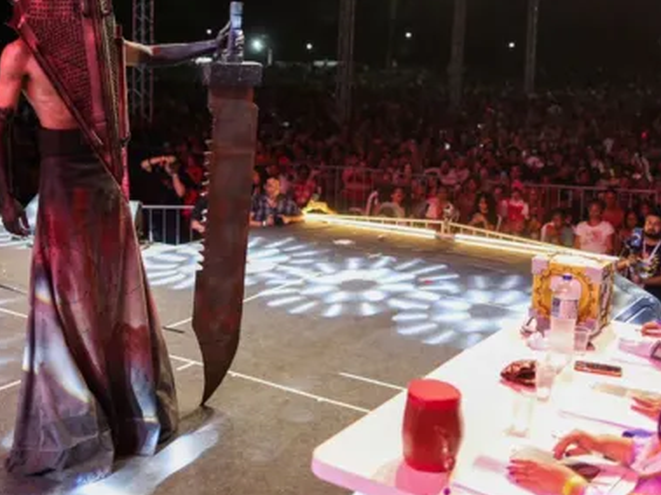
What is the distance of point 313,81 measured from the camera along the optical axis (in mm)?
31744

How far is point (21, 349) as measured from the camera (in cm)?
456

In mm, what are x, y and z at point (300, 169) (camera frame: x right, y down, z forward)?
(-405, -1058, 11171)

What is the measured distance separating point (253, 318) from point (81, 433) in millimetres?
2045

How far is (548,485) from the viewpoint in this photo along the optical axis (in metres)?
1.83

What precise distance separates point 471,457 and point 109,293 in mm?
1820

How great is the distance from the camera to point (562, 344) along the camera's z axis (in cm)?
266

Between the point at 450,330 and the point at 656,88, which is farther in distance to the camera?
the point at 656,88

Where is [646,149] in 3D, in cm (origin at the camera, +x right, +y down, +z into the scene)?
(479, -151, 1274)

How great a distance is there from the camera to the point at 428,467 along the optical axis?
1.92 m

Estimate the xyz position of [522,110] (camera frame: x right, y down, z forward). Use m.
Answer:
(4.32, -3.11, 18.74)

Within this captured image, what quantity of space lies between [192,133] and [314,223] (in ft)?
17.3

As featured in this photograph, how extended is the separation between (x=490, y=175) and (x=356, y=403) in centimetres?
659

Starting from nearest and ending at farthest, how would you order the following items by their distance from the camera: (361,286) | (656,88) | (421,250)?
1. (361,286)
2. (421,250)
3. (656,88)

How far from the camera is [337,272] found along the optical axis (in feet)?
21.0

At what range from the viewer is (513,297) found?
585cm

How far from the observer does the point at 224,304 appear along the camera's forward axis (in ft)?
11.5

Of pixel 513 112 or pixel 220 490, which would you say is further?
pixel 513 112

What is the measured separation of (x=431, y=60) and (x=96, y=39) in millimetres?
37052

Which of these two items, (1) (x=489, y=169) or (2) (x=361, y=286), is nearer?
(2) (x=361, y=286)

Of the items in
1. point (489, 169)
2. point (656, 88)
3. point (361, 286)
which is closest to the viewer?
point (361, 286)

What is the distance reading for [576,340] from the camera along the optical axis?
2.85 m

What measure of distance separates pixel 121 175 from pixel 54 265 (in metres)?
0.44
